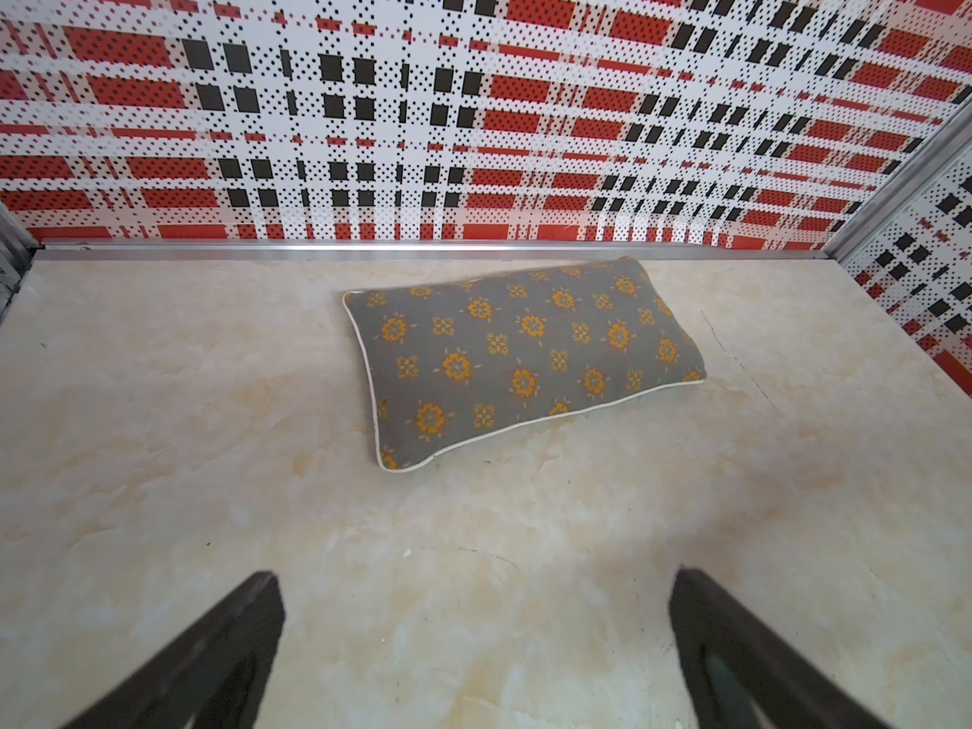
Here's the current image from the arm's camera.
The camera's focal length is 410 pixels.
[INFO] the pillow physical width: 15.2 cm
